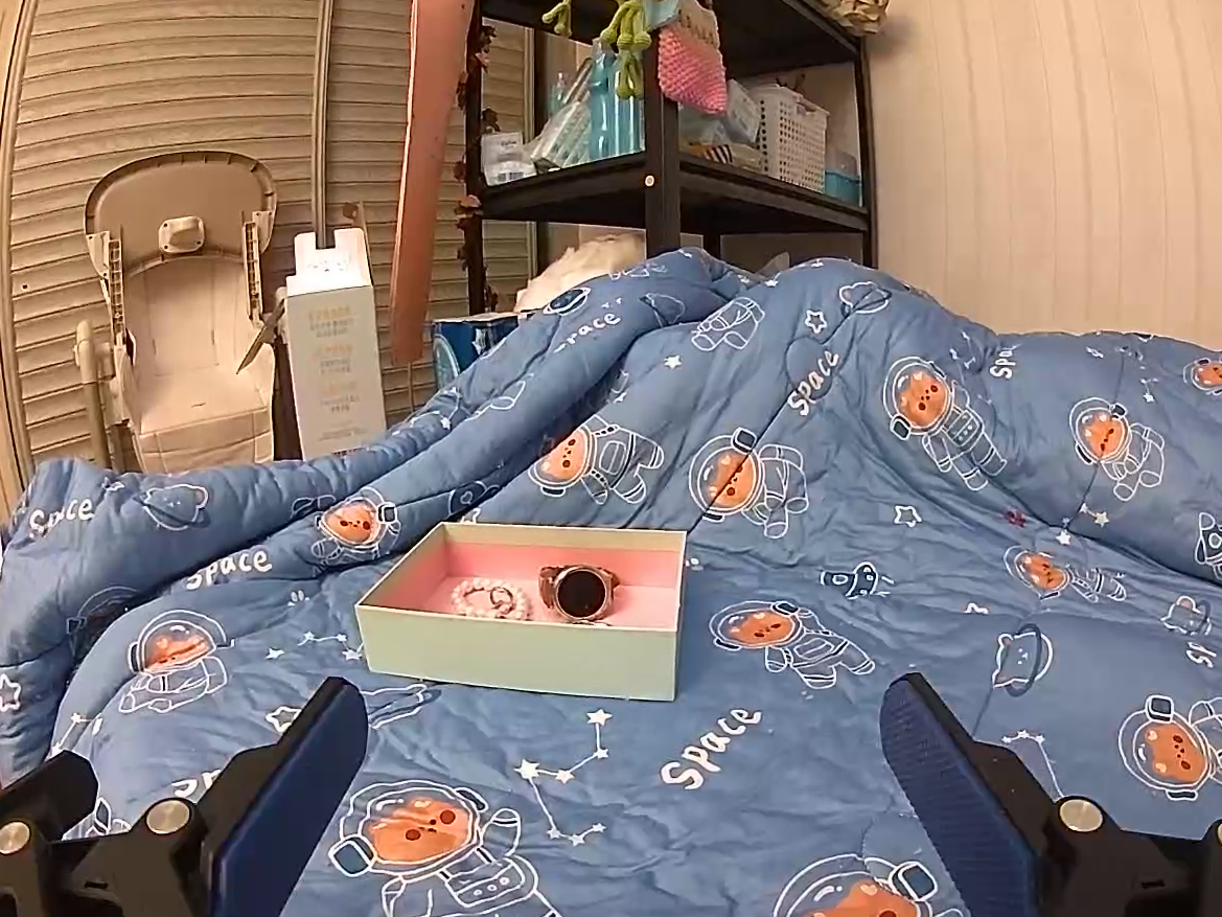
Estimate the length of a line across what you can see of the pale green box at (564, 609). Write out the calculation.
True size ≈ 22.1 cm
Edge pixels: (362, 597), (680, 616)
Size in pixels = √((680 − 362)² + (616 − 597)²) = 319 px
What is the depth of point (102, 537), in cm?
36.4
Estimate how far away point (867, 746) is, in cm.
30.8
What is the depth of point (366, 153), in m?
1.50
